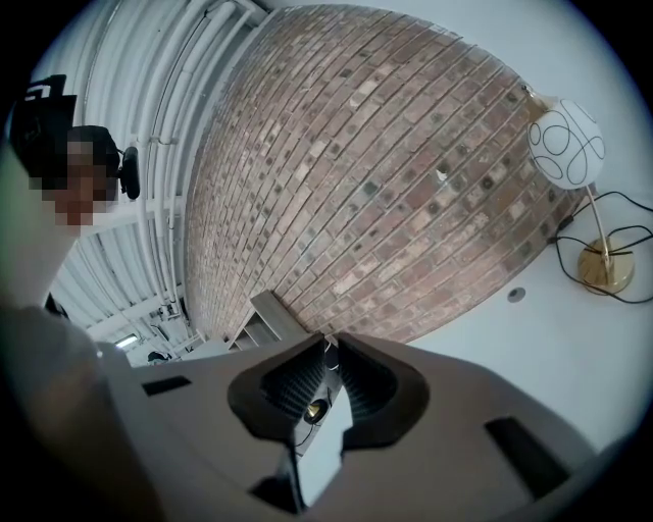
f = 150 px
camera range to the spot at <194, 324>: 2.486 metres
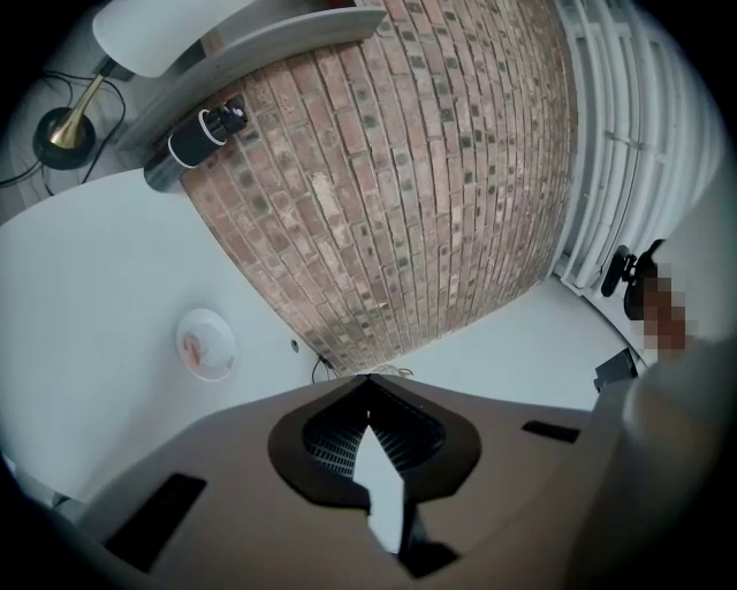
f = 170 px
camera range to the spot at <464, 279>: 0.766 metres
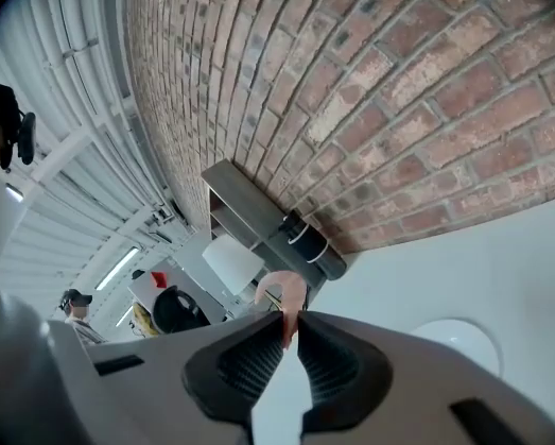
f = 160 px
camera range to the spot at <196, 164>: 0.887 metres
